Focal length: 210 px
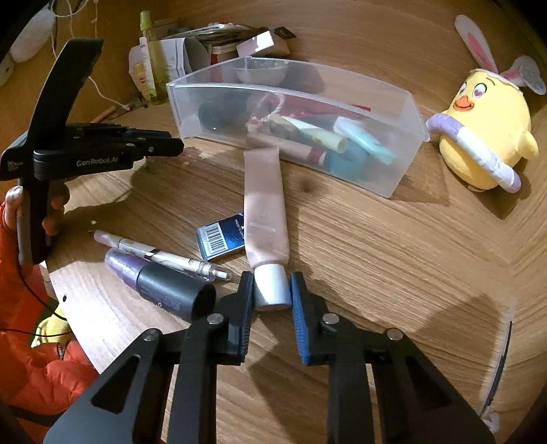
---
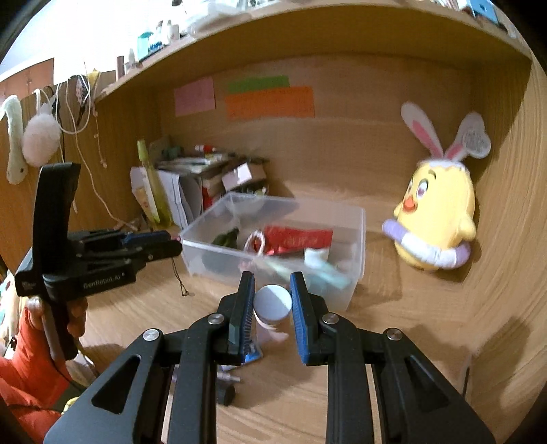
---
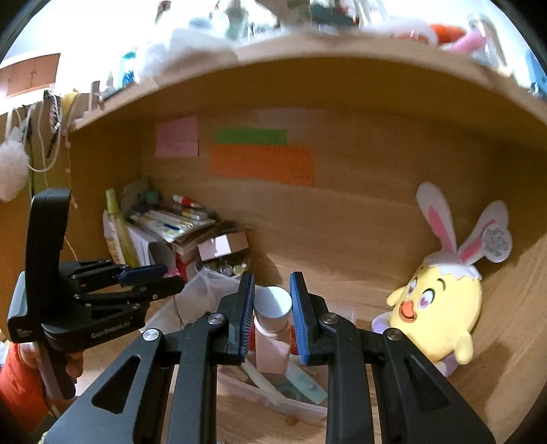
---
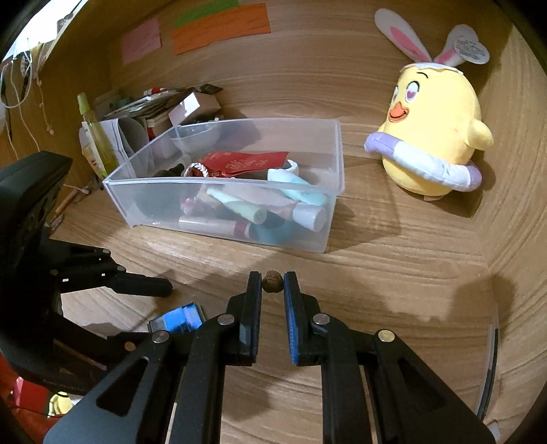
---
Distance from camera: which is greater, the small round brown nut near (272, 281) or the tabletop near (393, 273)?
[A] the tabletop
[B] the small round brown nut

A

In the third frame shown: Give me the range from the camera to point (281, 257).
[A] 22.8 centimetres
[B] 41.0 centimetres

B

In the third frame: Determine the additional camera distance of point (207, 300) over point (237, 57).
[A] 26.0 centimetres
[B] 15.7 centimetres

A

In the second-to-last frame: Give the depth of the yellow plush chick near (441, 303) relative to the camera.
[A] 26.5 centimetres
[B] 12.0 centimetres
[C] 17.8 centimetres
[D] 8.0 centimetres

C

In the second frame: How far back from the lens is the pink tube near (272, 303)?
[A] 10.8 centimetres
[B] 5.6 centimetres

A

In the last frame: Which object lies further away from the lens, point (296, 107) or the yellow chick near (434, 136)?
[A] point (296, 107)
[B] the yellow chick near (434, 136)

A

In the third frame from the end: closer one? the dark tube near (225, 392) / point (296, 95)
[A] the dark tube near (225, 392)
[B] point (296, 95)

A

